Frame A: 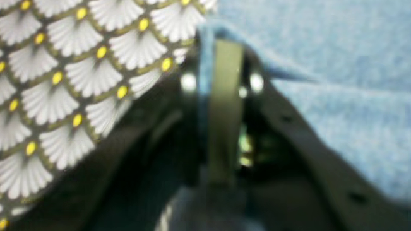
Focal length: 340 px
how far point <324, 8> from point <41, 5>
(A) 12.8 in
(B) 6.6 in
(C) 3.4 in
B

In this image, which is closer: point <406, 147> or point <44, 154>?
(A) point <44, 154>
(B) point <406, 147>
B

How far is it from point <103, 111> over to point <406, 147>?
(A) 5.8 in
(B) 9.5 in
A

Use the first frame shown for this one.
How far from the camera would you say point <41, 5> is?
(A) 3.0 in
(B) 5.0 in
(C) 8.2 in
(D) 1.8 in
C

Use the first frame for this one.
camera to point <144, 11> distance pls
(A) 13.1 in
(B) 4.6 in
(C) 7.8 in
C

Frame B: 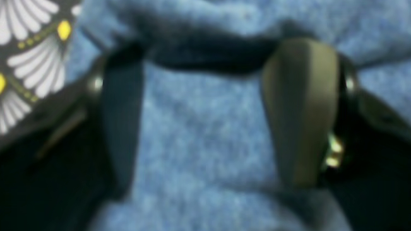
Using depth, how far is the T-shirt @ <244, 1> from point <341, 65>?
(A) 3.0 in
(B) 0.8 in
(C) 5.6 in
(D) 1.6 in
D

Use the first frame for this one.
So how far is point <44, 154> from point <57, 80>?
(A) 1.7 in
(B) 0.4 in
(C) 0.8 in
A

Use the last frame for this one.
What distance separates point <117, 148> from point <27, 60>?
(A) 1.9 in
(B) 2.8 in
A

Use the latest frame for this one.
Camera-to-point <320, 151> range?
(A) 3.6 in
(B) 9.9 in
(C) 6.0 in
A

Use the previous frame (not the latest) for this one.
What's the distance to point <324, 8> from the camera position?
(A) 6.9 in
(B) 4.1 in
A

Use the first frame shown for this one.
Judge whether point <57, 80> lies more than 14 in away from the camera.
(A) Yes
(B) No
B

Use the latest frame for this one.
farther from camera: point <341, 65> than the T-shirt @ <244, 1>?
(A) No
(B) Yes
A

